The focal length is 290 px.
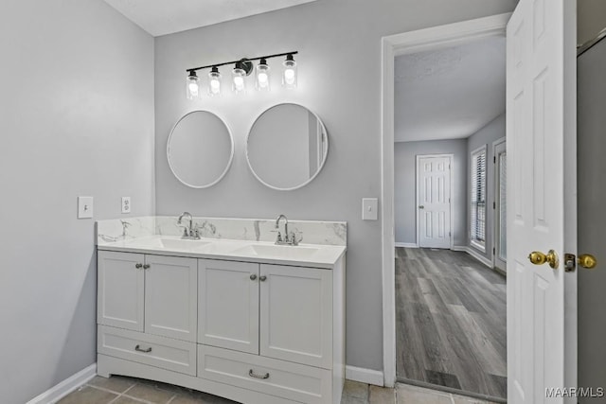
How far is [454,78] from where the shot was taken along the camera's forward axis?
3281 millimetres

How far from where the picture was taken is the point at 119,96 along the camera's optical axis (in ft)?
6.83

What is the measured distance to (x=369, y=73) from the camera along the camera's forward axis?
6.05 ft

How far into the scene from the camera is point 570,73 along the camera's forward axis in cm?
98

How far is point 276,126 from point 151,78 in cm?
119

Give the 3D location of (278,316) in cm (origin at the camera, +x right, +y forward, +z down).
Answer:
(-13, 153, 60)

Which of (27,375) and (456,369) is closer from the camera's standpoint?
(27,375)

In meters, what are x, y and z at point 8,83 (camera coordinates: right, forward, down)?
(-1.49, 1.46, -0.60)

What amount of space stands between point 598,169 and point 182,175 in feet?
8.07

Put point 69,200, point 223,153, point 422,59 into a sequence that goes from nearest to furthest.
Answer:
point 69,200, point 223,153, point 422,59

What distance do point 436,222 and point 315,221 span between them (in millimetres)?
5577

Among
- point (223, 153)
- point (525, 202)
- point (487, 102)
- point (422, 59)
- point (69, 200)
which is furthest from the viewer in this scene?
point (487, 102)

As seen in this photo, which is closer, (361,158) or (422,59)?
(361,158)

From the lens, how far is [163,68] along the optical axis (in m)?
2.37

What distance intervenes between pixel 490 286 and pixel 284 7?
4.06 metres

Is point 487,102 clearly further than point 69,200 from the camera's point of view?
Yes

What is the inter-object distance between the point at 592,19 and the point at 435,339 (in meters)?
2.25

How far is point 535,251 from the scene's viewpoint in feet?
4.09

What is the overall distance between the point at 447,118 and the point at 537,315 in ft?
14.2

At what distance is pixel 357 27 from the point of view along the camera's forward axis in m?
1.87

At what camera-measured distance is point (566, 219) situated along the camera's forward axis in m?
0.99

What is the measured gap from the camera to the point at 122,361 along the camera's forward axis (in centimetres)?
184

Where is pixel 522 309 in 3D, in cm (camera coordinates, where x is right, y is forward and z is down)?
(107, 142, 53)
